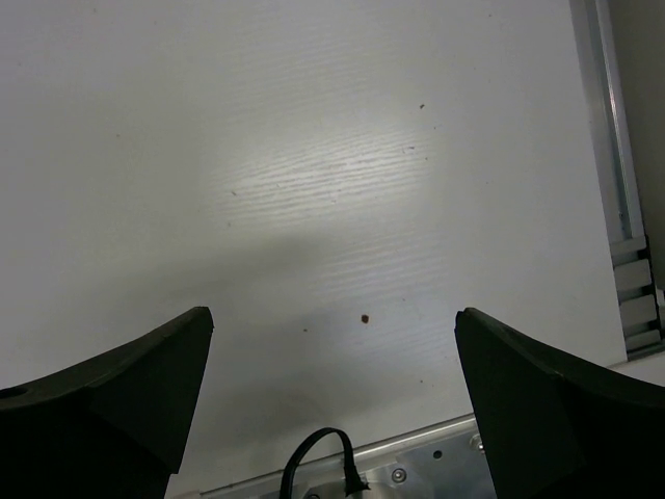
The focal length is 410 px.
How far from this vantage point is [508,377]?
0.10 meters

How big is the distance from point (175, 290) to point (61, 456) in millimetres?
198

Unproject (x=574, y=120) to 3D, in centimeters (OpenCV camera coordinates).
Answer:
(16.3, -9.3, 28.1)

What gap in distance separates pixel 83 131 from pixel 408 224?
0.682 feet

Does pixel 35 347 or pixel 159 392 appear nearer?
pixel 159 392

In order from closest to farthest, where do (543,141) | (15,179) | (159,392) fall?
(159,392) < (15,179) < (543,141)

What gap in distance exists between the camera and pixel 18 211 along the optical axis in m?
0.24

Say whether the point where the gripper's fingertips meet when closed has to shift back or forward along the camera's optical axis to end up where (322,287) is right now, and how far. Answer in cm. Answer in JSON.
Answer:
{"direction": "forward", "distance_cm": 11.9}

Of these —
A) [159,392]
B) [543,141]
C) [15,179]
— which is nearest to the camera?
[159,392]

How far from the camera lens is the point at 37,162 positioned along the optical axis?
239mm

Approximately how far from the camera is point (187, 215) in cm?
25.3

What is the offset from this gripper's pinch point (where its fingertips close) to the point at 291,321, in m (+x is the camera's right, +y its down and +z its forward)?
(-0.029, 0.022, 0.118)

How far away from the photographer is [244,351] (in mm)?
265

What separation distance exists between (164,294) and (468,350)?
194 mm

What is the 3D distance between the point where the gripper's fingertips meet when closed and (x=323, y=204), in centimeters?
12.7

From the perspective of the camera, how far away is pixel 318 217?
0.26 meters

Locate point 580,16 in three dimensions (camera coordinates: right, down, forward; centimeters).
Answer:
(16.6, -16.4, 27.9)

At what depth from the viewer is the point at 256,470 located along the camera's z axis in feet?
0.90

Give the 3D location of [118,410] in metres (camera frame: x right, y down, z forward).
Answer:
(-0.046, 0.032, 0.084)

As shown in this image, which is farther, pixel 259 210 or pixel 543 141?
pixel 543 141

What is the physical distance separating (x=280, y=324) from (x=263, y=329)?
0.036 feet

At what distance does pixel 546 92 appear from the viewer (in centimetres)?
27.7

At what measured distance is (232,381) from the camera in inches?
10.44

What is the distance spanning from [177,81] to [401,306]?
0.20 metres

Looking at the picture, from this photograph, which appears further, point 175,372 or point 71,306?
point 71,306

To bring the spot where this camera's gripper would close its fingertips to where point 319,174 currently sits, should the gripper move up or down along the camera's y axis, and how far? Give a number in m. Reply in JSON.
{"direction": "up", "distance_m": 0.073}
